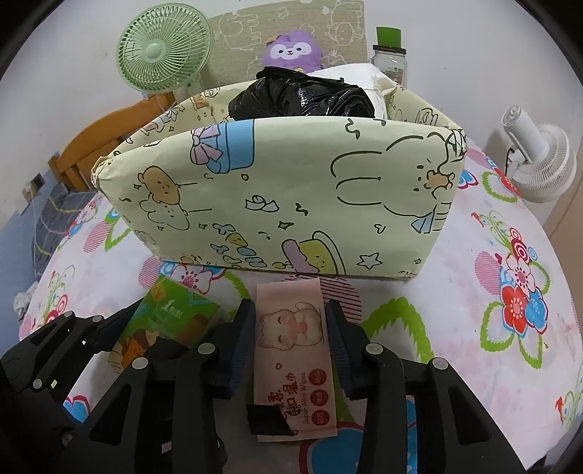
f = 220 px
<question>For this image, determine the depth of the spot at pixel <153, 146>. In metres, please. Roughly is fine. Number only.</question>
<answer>0.08</answer>
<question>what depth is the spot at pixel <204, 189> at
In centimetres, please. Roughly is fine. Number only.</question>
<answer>9</answer>
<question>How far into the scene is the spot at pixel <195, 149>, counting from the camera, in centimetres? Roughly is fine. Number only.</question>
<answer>8</answer>
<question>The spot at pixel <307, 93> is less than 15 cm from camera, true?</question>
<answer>Yep</answer>
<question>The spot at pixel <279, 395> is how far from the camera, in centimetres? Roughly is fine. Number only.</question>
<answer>9</answer>
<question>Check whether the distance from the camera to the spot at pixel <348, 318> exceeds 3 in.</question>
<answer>Yep</answer>
